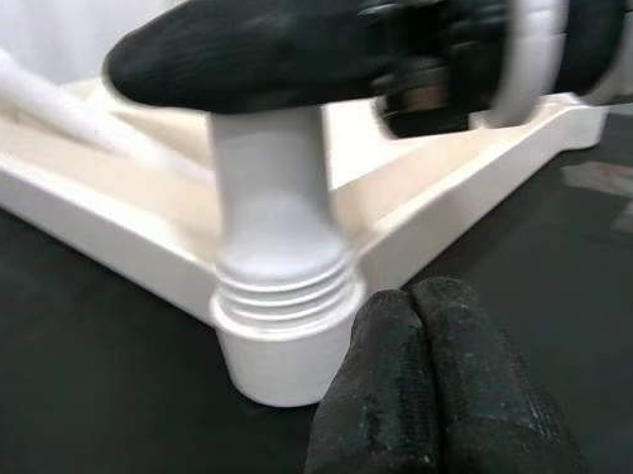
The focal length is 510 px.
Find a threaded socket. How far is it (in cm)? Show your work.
Pixel: (283, 290)
Endpoints: (217, 266), (350, 251)
Apparent size = √((350 − 217)² + (266 − 251)²) = 134 px
Real size ≈ 4.1 cm
Depth = focal length × real size / apparent size = 510 × 4.1 / 134 = 15.6 cm
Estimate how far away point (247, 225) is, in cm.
14.8
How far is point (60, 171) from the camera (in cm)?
26.1
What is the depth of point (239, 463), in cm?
15.5
